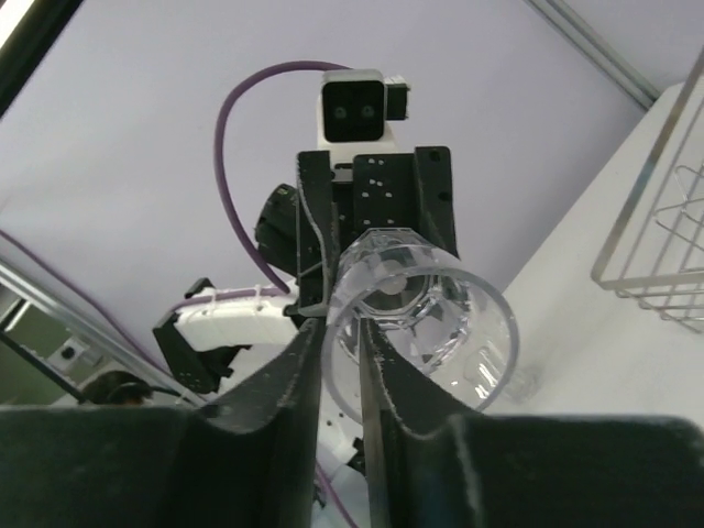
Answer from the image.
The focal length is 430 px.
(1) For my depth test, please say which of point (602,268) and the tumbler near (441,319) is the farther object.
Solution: point (602,268)
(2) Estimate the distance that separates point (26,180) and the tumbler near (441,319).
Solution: ~89.6 centimeters
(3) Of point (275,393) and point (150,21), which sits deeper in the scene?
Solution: point (150,21)
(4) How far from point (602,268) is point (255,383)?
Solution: ~44.5 centimeters
